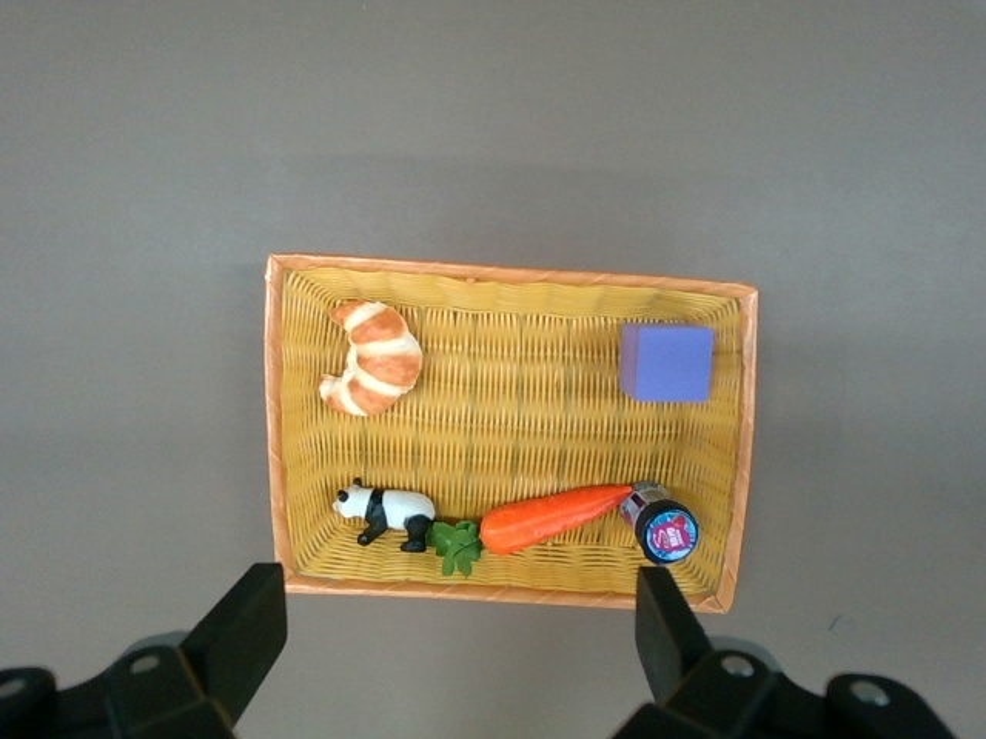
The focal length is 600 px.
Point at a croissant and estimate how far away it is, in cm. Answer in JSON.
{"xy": [381, 373], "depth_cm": 49.0}
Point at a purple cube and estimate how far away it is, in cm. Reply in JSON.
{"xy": [666, 357], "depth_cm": 48.0}
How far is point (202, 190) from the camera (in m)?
0.52
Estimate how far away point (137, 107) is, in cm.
51.0
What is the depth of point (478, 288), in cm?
49.4
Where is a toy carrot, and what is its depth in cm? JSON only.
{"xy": [512, 527], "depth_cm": 53.0}
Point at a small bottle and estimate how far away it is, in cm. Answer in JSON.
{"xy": [666, 527], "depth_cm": 47.8}
